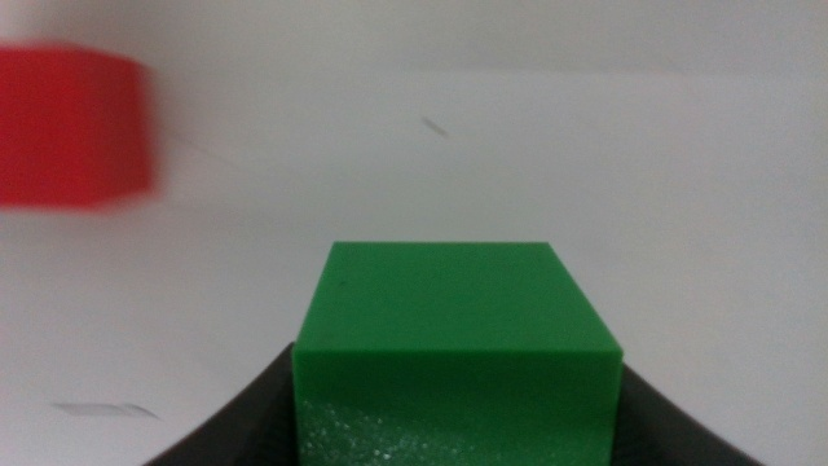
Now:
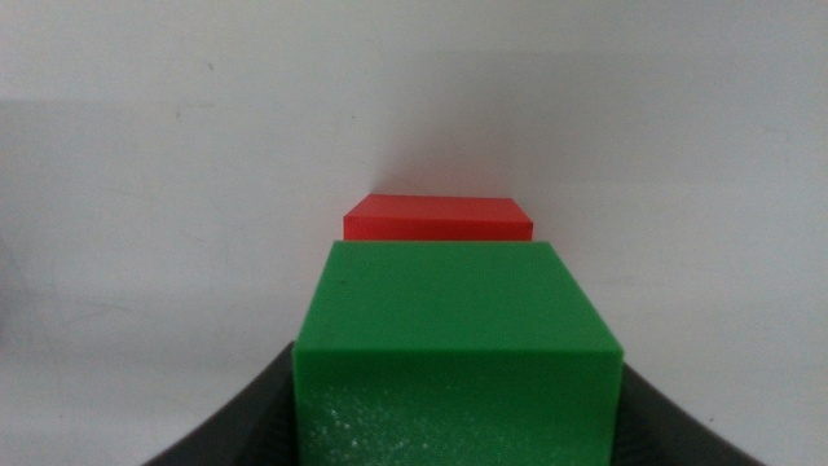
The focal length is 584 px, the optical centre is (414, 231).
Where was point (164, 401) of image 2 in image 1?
out of view
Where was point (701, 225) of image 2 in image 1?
[352, 111]
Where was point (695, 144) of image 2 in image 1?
[340, 41]
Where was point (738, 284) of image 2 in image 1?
[386, 162]
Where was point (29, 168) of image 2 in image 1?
out of view
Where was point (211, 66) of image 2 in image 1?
out of view
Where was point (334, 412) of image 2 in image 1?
moved
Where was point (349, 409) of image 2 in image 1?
moved
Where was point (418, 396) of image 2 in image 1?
moved
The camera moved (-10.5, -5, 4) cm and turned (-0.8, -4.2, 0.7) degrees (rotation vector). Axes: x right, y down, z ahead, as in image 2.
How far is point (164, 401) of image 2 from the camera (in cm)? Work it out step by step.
Match in image 1: out of view, so can't triangulate
Depth ≈ 22.0 cm
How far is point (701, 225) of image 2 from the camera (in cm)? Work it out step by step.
Match in image 1: (352, 111)
Lens distortion: small
Without the rotation = (352, 111) rotated by (0.8, 4.2, -0.7) degrees = (393, 104)
Shift in x = 393 - 701 = -308 px
Pixels from centre = 393 - 414 = -21 px
Depth = (focal length * move right - pixels from centre * move ahead) / shift = (584 * (-10.5) - (-21) * 4) / (-308) = (-6132 - (-84)) / (-308) = -6048 / (-308) = 19.6 cm
